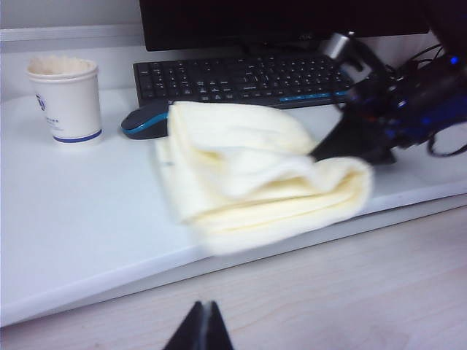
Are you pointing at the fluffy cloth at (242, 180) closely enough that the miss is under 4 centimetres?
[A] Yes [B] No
[B] No
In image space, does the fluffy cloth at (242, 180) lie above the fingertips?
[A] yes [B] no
[A] yes
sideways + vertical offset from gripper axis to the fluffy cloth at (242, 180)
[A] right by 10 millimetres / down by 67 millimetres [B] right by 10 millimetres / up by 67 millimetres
[A] right by 10 millimetres / down by 67 millimetres
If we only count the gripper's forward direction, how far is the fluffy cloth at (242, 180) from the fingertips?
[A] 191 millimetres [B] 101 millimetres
[A] 191 millimetres
